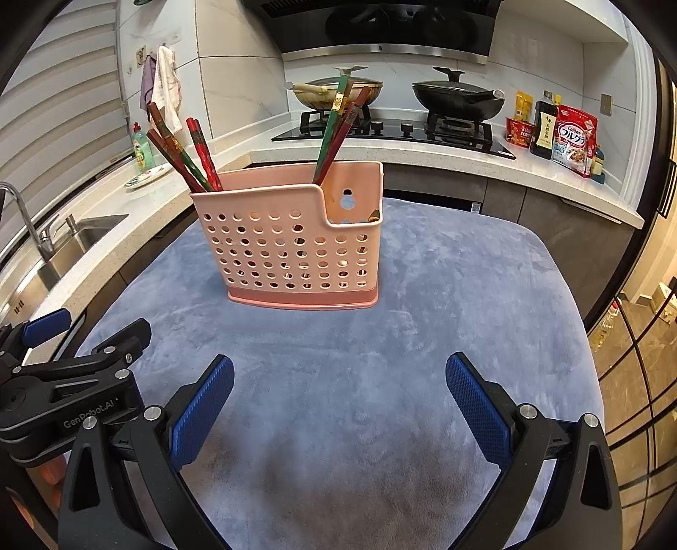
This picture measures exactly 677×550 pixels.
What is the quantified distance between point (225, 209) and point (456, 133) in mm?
825

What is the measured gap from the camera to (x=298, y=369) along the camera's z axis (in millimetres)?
239

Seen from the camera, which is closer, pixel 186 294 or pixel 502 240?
pixel 186 294

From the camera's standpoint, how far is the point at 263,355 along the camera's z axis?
0.824 feet

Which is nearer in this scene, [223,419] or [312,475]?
[312,475]

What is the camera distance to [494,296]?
0.950 feet

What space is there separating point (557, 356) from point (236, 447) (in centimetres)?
34.6

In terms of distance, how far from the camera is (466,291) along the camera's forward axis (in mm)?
300

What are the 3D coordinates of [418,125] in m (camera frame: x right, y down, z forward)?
(0.305, -0.619, 0.850)

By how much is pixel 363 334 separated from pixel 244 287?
0.474ft

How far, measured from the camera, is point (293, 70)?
36.11 inches

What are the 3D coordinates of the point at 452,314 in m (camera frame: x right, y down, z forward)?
(0.127, 0.034, 0.275)

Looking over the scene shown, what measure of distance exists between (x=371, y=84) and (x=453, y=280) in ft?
2.418

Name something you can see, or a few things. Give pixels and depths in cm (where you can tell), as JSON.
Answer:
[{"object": "black wok", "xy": [459, 100], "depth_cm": 56.5}, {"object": "dark sauce bottle", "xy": [544, 127]}]

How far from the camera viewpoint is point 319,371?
9.34 inches

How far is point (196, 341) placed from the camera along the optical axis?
0.263 m

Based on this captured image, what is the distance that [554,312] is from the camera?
259 millimetres

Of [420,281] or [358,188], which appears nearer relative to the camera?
[358,188]
